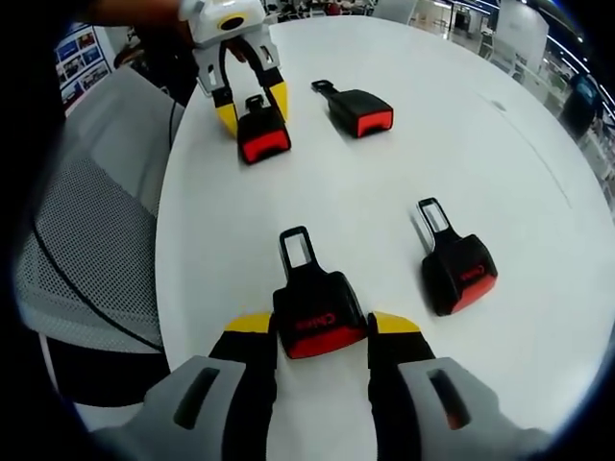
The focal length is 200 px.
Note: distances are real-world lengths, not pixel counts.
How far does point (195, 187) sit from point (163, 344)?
0.17 m

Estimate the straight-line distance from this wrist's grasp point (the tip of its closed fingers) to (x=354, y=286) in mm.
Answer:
33

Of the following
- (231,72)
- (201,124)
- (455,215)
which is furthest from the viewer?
(231,72)

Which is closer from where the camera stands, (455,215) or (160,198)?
(455,215)

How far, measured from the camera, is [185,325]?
13.0 cm

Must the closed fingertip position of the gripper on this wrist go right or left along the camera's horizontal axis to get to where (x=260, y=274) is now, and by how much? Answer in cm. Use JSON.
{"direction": "left", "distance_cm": 4.4}

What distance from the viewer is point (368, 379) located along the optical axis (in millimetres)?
104

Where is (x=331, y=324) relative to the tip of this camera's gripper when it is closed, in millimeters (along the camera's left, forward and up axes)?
(-5, -23, 9)

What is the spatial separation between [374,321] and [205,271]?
0.14 meters

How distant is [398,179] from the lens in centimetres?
17.1

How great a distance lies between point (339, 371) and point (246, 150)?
0.20 metres

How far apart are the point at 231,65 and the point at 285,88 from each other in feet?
1.37

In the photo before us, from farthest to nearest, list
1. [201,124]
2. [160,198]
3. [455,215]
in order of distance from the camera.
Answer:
[201,124], [160,198], [455,215]

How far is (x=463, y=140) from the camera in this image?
0.19m

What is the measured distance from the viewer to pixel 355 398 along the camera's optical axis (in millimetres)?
98

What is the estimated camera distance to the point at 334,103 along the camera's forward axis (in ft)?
0.65

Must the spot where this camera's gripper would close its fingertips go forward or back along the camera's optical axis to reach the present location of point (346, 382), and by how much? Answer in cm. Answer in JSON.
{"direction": "back", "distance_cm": 2.1}

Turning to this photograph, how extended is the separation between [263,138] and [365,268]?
0.477ft

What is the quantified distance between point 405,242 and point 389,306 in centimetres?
5.0

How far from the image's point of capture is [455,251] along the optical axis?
0.11 meters

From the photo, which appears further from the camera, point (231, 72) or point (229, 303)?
point (231, 72)

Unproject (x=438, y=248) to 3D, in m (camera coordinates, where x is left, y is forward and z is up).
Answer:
(-0.085, 0.121, -0.014)

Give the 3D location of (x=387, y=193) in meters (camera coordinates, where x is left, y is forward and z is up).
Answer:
(-0.063, 0.165, 0.029)

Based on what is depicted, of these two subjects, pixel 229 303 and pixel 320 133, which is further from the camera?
pixel 320 133

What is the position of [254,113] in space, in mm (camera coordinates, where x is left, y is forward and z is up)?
(68, 197, 128)

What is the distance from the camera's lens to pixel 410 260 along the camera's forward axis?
0.14m

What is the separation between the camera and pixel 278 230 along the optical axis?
16.0 centimetres
